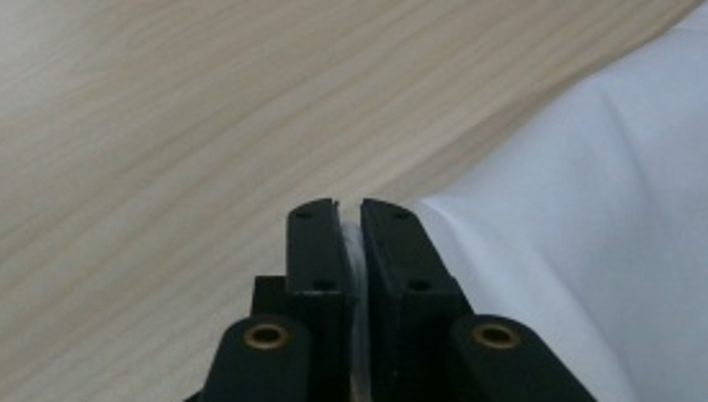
The extra depth of the point at 217,21 over the point at 650,148 is 3 cm.
Of the two, the point at 570,60 and the bench at 42,117, the one nearest the camera is the bench at 42,117.
Depth comparison of the cloth at 686,217 and the point at 418,390: the farther is the cloth at 686,217.
From the viewpoint of this photo, the point at 531,91 is 25 cm away.
The point at 462,318 has a depth from the camera of 8 cm.
